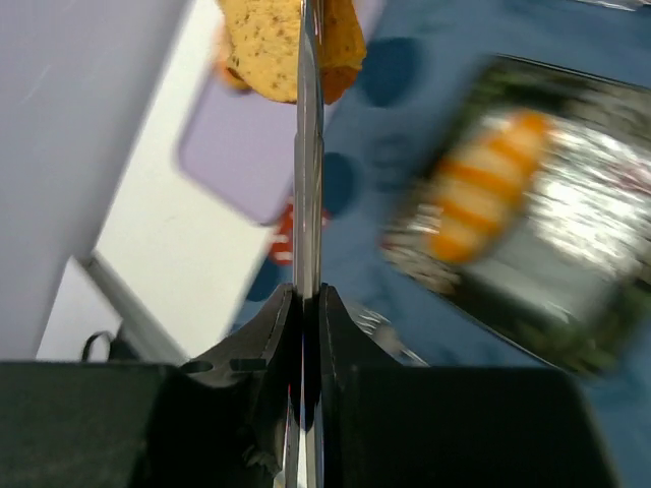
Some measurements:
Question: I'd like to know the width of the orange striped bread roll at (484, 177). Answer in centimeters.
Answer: Approximately 6.8 centimeters

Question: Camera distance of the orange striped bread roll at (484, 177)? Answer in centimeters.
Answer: Approximately 29.3 centimeters

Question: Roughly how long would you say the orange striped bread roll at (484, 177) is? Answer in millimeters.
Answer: Approximately 119 millimeters

